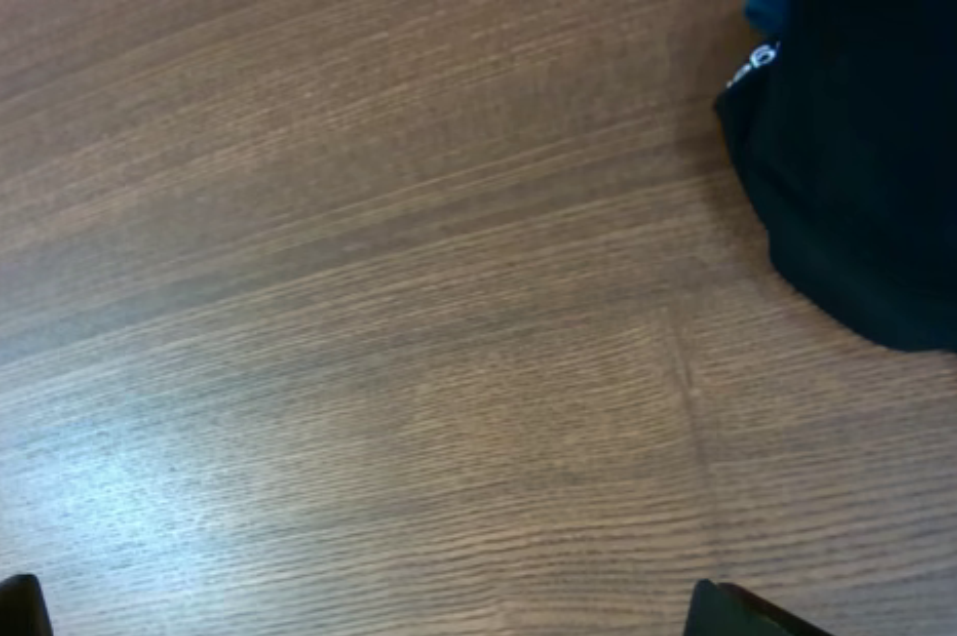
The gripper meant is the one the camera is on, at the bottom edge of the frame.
how much further forward from the gripper tips to the black garment at pixel (884, 124)
Report lengths in millimetres. Answer in JSON. -> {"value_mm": 142}
In the wrist-mounted camera's frame, is an up or a down shift needed to point at the black garment at pixel (884, 124)? Answer in JSON. -> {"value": "up"}
Relative to my gripper, is the black garment at pixel (884, 124) on the left or the right? Answer in JSON. -> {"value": "right"}
